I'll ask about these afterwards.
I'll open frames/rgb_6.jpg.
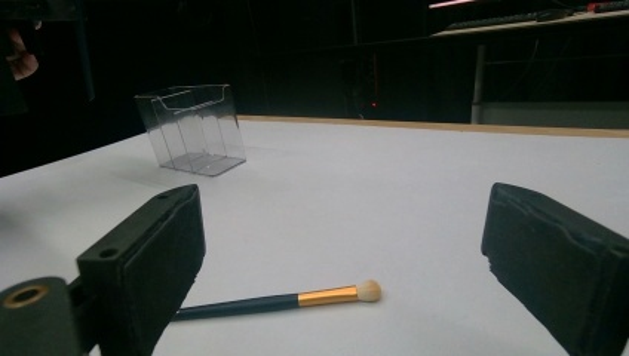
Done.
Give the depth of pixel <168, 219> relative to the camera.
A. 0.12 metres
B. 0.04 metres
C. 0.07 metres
C
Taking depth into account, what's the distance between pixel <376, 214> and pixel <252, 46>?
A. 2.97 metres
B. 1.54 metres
B
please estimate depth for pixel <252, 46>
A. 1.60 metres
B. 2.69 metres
A
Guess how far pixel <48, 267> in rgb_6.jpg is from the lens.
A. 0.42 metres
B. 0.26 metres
B
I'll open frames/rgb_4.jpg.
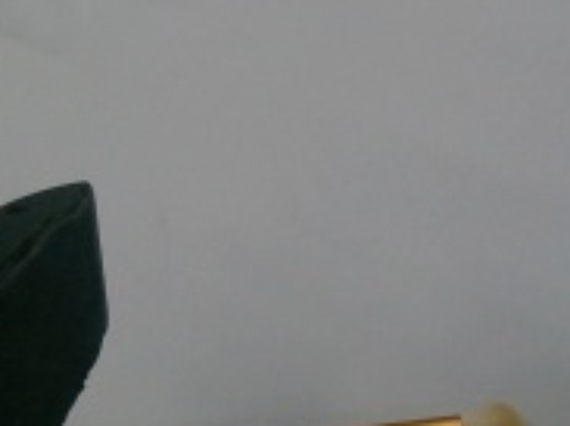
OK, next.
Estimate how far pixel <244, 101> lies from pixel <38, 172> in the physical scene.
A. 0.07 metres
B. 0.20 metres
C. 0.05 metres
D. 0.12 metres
A
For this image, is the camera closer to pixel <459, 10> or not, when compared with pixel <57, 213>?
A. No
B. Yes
A
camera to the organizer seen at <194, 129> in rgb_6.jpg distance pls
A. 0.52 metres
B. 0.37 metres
B
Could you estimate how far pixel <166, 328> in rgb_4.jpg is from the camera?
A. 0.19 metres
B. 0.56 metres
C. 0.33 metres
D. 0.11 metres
A
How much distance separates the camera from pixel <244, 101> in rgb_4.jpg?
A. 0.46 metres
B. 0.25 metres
B
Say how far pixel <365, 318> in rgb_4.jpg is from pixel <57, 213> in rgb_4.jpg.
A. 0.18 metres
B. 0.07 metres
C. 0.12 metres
C
